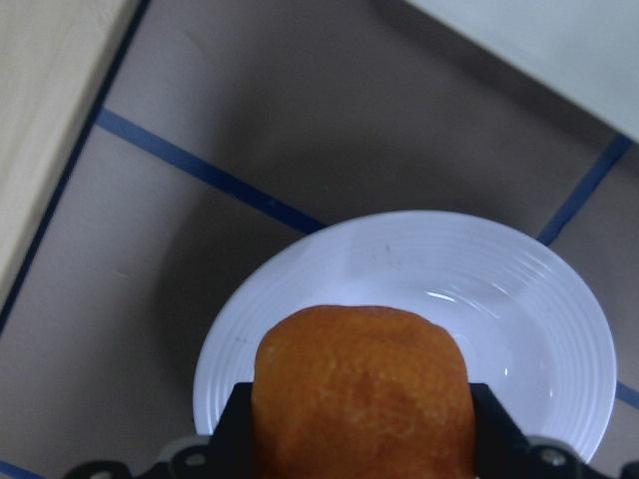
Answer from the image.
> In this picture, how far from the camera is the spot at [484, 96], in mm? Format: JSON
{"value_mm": 228}
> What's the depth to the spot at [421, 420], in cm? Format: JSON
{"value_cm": 12}
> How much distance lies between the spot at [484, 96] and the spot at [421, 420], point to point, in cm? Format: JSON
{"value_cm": 17}
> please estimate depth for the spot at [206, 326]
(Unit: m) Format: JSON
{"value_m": 0.26}
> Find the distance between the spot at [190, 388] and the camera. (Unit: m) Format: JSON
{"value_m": 0.28}
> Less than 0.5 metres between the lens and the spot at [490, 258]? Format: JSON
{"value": true}
